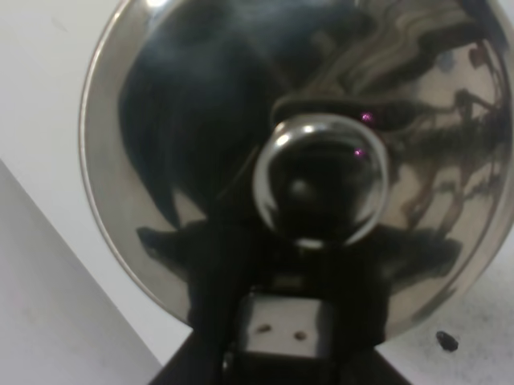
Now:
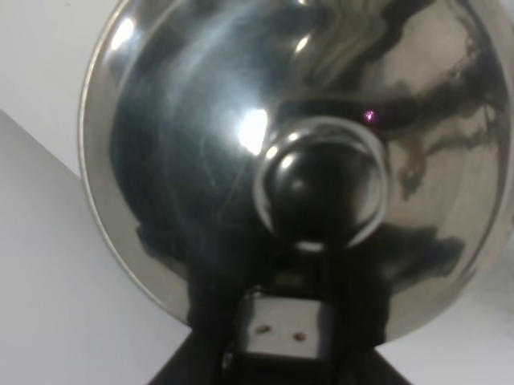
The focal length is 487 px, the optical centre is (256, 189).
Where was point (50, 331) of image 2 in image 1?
out of view
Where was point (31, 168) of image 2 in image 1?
out of view
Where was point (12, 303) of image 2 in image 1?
out of view
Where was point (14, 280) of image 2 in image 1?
out of view
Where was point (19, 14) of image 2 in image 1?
out of view
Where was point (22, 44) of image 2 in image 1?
out of view
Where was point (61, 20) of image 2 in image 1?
out of view
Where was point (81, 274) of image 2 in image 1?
out of view
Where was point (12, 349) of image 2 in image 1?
out of view
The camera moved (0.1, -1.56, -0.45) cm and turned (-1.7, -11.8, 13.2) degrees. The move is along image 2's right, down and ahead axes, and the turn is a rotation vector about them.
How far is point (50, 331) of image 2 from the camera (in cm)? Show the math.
In image 1: out of view, so can't triangulate
Depth by eye ≈ 36.5 cm
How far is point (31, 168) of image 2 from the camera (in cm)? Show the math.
In image 1: out of view, so can't triangulate
Depth by eye ≈ 41.9 cm
